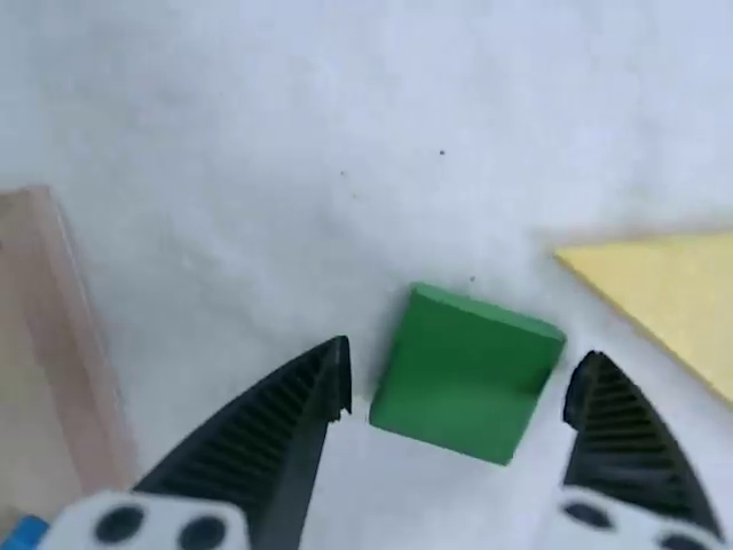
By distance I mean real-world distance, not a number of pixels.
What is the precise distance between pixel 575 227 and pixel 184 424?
0.107 m

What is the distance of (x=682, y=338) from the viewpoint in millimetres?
118

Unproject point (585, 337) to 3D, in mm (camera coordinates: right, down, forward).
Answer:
(49, 15, 123)

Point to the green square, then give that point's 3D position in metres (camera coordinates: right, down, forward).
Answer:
[469,371], at (0.021, 0.022, 0.118)

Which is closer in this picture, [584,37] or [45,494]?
[584,37]

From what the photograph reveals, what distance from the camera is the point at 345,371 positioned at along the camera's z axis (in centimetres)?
12.0

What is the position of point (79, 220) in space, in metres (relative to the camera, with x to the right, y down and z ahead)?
(-0.068, -0.013, 0.119)

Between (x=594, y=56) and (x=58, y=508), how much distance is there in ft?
0.575

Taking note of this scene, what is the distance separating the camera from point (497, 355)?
11.7 centimetres

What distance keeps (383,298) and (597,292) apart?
49 millimetres

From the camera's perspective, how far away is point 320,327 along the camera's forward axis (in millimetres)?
125

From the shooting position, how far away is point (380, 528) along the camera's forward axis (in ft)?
0.462

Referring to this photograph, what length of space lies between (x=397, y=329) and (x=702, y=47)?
8.7 centimetres

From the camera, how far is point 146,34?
107 millimetres

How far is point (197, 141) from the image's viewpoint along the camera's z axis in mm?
113

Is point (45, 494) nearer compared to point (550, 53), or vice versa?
point (550, 53)

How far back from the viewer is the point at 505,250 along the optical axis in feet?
0.385
